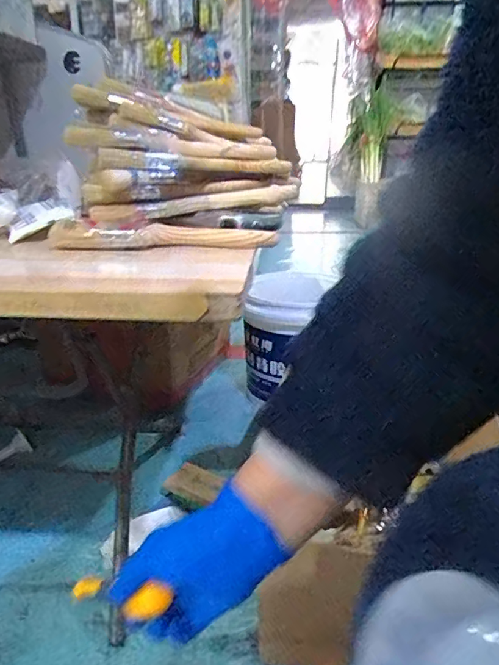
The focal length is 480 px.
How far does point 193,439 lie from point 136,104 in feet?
2.137

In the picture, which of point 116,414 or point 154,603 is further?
point 116,414

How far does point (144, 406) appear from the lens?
1.011 meters

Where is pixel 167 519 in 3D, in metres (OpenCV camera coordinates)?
(-0.127, 0.290, 0.746)

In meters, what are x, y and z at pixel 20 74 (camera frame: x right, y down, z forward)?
(-0.607, -0.685, 1.275)

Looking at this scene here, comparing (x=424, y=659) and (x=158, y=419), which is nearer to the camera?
(x=424, y=659)

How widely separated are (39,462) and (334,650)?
61.7 cm

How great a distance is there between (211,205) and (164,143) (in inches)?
3.00

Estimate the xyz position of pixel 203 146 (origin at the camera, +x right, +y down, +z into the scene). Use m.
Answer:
(-0.046, -0.186, 0.479)

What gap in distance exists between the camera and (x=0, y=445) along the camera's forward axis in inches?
35.54

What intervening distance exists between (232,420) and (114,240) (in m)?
0.711

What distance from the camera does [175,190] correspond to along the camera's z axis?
469 millimetres

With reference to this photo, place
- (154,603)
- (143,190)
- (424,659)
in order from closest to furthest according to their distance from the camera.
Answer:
1. (424,659)
2. (154,603)
3. (143,190)

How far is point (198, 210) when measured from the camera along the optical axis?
470 mm

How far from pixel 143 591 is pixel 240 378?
835mm

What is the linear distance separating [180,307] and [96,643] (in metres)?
0.495

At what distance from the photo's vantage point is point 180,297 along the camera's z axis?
287 mm

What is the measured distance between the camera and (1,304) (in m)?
0.293

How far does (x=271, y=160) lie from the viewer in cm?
50.5

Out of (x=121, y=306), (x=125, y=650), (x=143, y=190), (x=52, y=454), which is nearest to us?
(x=121, y=306)

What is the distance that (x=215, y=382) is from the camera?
114.4cm

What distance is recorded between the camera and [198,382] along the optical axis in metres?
1.121
